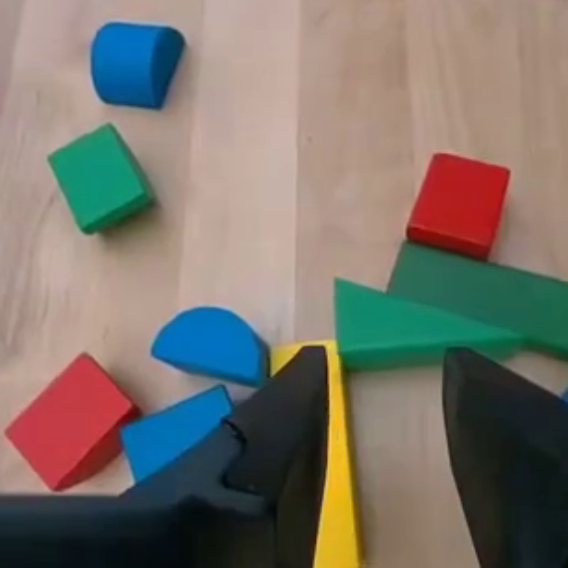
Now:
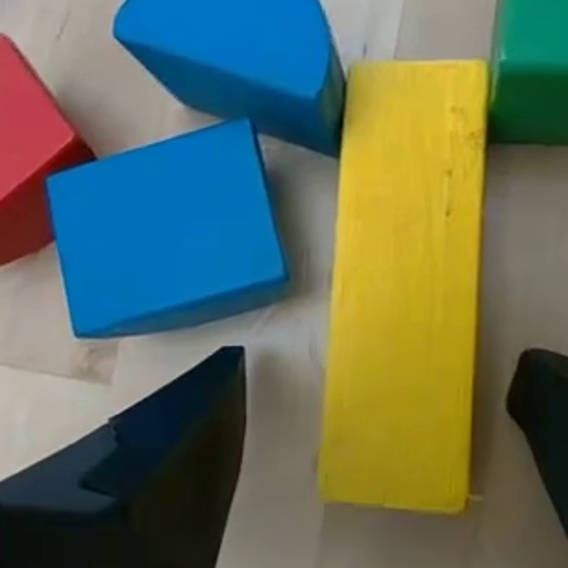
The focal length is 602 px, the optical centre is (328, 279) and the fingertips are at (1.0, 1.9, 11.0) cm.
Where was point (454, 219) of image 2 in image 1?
[331, 422]
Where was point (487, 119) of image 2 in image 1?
[341, 365]
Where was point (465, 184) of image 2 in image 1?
[333, 403]
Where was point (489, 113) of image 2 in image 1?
[341, 363]
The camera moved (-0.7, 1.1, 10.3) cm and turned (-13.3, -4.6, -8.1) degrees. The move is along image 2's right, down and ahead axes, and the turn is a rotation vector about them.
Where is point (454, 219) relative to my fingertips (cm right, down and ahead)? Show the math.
Match in image 1: (331, 422)
Lens distortion: small
Corrected for the turn = (331, 422) rotated by (13.3, 4.6, 8.1) degrees = (369, 283)
Shift in x = 369 - 454 = -85 px
Pixels from centre = 369 - 328 = 41 px
Depth = (focal length * move right - pixels from centre * move ahead) / shift = (602 * (-0.7) - 41 * 10.3) / (-85) = (-421.4 - 422.3) / (-85) = -843.7 / (-85) = 9.9 cm
Right of the camera = (x - centre x) * depth / focal length = (454 - 328) * 9.9 / 602 = 2.1 cm
Down from the camera = (y - centre y) * depth / focal length = (219 - 279) * 9.9 / 602 = -1.0 cm
From the fingertips = (right, down, depth) - fingertips = (2.1, -1.0, 9.9) - (1.0, 1.9, 11.0) = (1.1, -2.9, -1.1) cm
Between the fingers? no
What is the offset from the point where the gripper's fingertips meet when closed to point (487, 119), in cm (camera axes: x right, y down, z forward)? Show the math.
Match in image 1: (341, 365)
Lens distortion: small
Corrected for the turn = (341, 365) rotated by (13.3, 4.6, 8.1) degrees = (387, 229)
Shift in y = 229 - 119 = 110 px
Pixels from centre = 229 - 279 = -50 px
Depth = (focal length * move down - pixels from centre * move ahead) / shift = (602 * 1.1 - (-50) * 10.3) / 110 = (662.2 - (-515)) / 110 = 1177.2 / 110 = 10.7 cm
Right of the camera = (x - centre x) * depth / focal length = (487 - 328) * 10.7 / 602 = 2.8 cm
Down from the camera = (y - centre y) * depth / focal length = (119 - 279) * 10.7 / 602 = -2.8 cm
From the fingertips = (right, down, depth) - fingertips = (2.8, -2.8, 10.7) - (1.0, 1.9, 11.0) = (1.8, -4.7, -0.3) cm
Between the fingers? no
